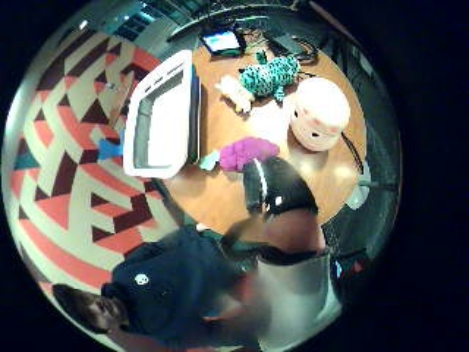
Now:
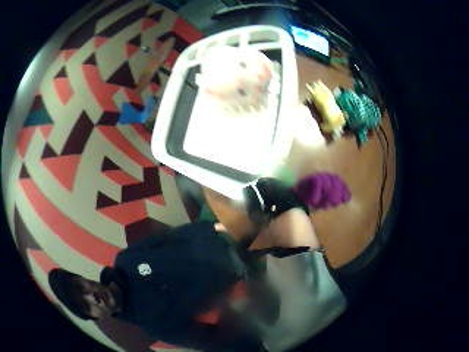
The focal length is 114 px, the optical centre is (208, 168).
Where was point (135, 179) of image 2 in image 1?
[124, 209]
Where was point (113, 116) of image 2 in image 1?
[93, 153]
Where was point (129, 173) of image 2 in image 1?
[118, 205]
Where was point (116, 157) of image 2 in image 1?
[102, 191]
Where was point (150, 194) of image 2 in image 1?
[141, 220]
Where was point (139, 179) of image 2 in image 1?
[128, 208]
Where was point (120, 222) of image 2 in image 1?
[118, 251]
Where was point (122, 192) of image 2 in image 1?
[114, 223]
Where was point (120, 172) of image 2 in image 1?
[109, 205]
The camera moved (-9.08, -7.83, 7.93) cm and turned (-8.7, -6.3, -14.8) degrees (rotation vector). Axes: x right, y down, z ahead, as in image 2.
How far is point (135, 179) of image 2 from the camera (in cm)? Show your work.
Match in image 1: (124, 209)
Lens distortion: too large to triangulate
Estimated depth: about 128.7 cm
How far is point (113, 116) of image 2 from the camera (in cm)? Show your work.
Match in image 1: (93, 153)
Lens distortion: too large to triangulate
Estimated depth: about 136.9 cm
